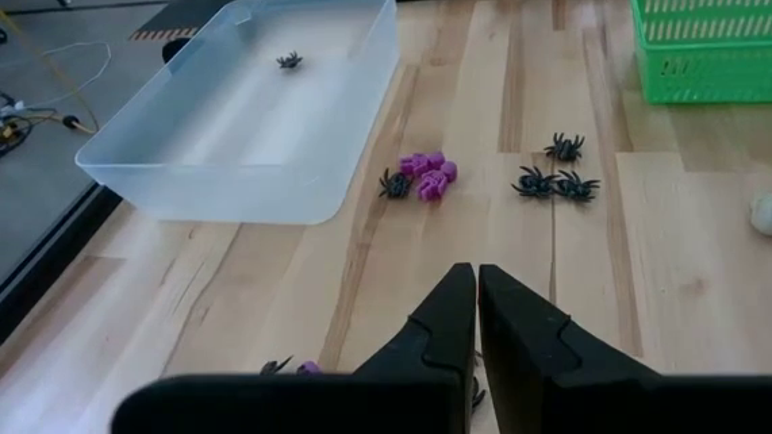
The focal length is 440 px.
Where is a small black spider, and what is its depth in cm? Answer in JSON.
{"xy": [572, 188], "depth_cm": 29.7}
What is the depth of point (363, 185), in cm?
33.6
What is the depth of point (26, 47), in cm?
290.9
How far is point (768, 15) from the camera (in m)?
0.36
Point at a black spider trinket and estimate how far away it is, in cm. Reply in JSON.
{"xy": [395, 183], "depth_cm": 32.6}
